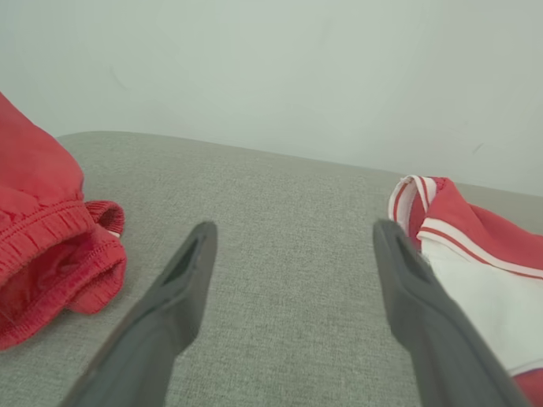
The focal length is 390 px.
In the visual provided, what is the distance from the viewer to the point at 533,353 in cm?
18.4

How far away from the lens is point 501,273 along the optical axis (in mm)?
240

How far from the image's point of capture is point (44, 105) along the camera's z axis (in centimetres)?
68.6

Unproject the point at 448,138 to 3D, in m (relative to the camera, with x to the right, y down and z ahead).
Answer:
(0.284, -0.104, 0.605)

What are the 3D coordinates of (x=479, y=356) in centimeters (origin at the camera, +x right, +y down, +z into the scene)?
(3.7, 2.7, 6.4)

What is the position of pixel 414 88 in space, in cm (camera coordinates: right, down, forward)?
(21.9, -17.6, 58.0)

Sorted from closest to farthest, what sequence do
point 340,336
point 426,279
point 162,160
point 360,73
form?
point 426,279 < point 340,336 < point 162,160 < point 360,73

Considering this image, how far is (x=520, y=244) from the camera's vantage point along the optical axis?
0.268 metres

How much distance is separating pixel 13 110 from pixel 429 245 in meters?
0.286

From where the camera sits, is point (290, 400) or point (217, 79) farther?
point (217, 79)

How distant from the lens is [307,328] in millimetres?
228

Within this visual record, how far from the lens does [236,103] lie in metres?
0.632

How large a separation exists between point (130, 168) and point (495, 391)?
39.6 centimetres

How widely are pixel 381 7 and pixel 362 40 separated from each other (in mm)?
49

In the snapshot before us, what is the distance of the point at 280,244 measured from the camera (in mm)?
295

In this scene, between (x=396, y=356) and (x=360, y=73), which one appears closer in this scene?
(x=396, y=356)

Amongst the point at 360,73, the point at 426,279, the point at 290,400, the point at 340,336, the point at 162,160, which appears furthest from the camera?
the point at 360,73

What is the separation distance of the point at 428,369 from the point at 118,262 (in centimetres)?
18.8

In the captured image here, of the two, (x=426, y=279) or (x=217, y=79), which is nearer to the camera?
(x=426, y=279)

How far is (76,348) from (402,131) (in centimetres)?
54.8

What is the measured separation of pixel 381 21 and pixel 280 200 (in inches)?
13.97

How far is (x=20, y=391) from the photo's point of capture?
0.190 metres

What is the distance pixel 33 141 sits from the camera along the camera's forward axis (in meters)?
0.241
